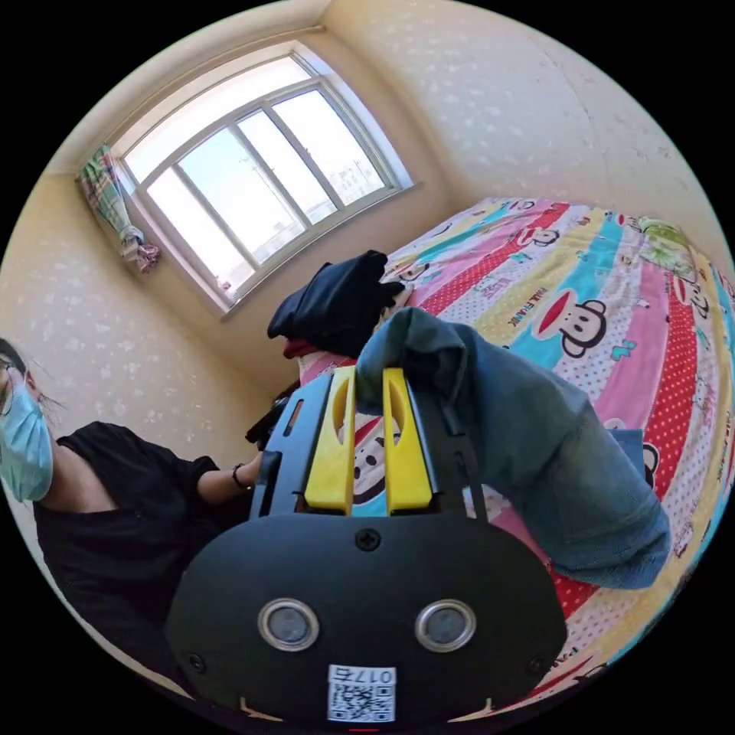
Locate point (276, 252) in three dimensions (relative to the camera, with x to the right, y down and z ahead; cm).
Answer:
(-69.4, -94.4, 142.0)

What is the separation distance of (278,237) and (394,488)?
184.7cm

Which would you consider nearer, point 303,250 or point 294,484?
point 294,484

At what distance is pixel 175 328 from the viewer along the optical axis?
1131 millimetres

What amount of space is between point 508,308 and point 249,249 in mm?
1723

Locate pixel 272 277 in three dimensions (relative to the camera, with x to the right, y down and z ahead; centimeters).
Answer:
(-67.8, -69.6, 136.5)

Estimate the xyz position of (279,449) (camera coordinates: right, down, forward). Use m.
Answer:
(-0.033, 0.028, 0.074)

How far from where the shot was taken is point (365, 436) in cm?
44.1

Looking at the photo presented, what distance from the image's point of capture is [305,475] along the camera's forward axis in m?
0.066

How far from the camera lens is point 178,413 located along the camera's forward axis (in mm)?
840

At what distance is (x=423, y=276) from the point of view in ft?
2.563

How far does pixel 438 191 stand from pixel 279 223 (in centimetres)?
131.1

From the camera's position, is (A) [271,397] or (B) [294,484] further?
(A) [271,397]

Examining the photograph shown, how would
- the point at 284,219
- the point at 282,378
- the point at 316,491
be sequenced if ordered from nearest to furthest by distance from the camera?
the point at 316,491 → the point at 284,219 → the point at 282,378

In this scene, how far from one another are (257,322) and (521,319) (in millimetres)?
1635

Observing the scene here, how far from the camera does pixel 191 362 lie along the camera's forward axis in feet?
3.771

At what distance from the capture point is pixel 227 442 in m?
1.062

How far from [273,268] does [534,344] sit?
64.53 inches

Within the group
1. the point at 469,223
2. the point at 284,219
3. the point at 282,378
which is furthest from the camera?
the point at 282,378

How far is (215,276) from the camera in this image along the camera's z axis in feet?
4.204

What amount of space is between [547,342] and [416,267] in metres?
0.651

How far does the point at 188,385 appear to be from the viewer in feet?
3.347

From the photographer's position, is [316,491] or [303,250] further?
[303,250]
